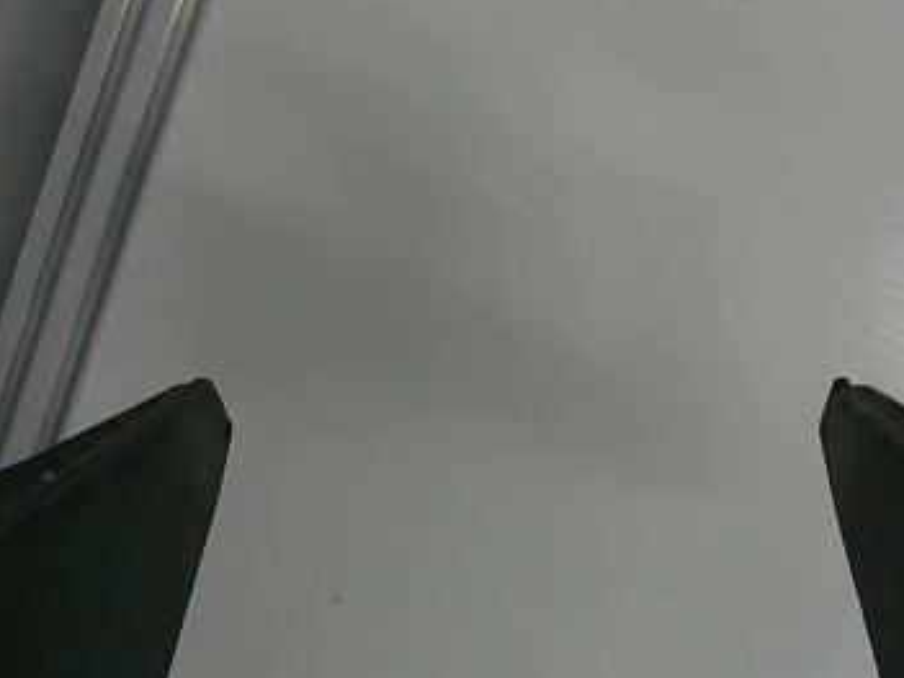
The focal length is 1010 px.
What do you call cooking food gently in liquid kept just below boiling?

Simmering

Does reaching the spot @ (145, 45) mean moving the hand left or right?

Left, judging by the image.

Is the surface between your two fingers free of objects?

Yes, there's nothing on it apart from a few tiny specks.

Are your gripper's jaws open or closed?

My gripper's jaws are open, with a wide gap between them.

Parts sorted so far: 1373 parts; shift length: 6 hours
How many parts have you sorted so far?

I've sorted 1373 parts so far.

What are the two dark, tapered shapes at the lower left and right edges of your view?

The gripper's fingers

